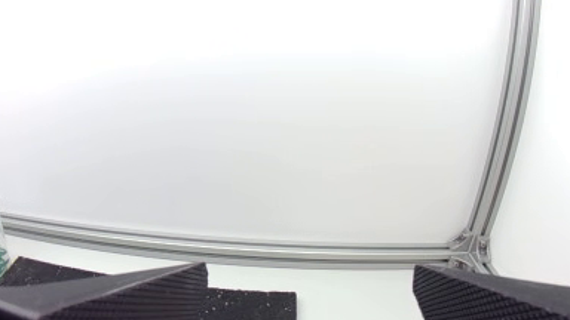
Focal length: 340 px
> The surface at 411,193 is how far from the surface at 313,262? (Unit: meters)
0.229 meters
> Depth estimate for the surface at 106,172, please. (Unit: meters)
0.610 meters
> Which is closer to where the photo was taken from, the surface at 217,42 or the surface at 411,193?
The surface at 217,42
